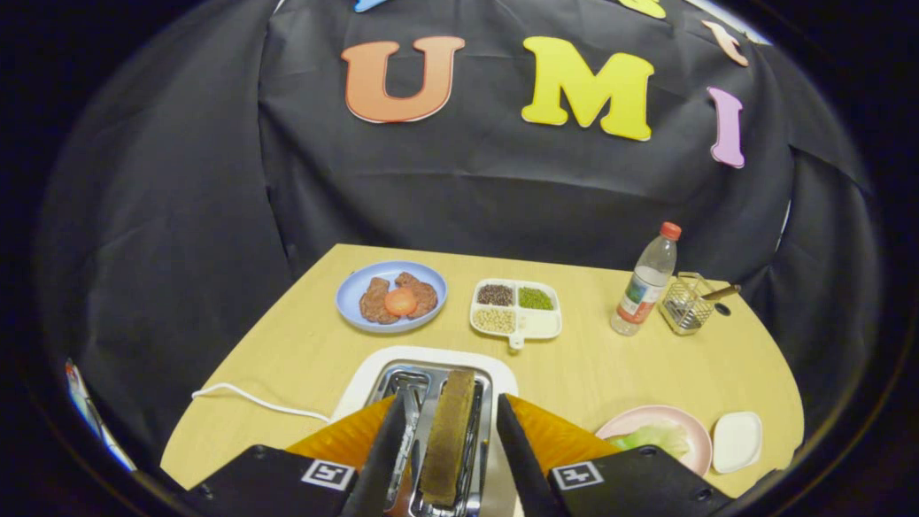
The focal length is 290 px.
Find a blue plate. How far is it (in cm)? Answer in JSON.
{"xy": [350, 298], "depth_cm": 49.2}
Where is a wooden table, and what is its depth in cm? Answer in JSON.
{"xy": [596, 365], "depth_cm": 40.3}
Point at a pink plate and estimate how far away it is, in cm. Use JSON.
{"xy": [671, 414], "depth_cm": 26.5}
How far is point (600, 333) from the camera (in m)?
0.471
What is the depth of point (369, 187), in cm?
69.3
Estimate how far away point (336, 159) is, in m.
0.637
